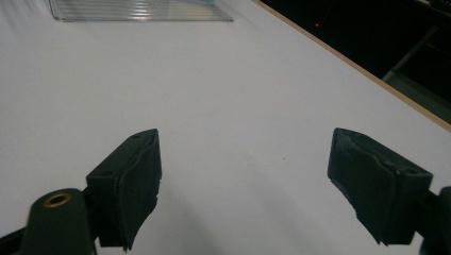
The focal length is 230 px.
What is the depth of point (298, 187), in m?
0.179
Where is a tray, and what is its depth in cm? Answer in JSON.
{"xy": [137, 11], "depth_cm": 30.3}
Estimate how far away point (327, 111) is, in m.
0.271
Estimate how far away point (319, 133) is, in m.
0.236
